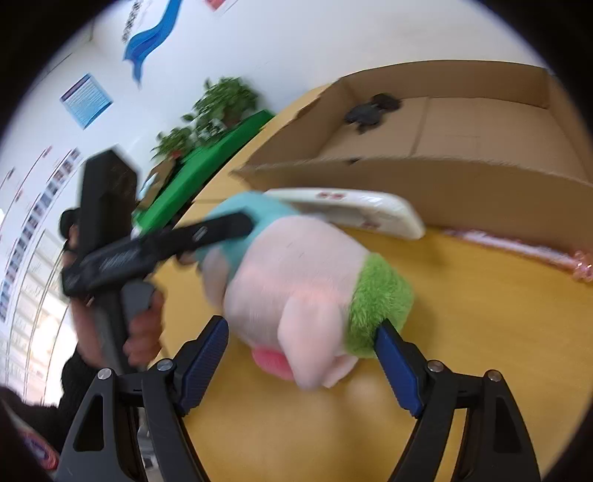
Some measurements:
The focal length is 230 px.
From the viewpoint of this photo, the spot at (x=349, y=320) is 0.101 metres away.
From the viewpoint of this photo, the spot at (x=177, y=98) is 1.292 metres away.
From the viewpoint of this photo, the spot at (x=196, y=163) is 1.051 metres away.
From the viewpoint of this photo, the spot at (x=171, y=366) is 0.063 metres away.
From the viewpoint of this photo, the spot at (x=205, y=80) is 1.033 metres away.
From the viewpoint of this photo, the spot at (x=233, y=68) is 0.887 metres away.
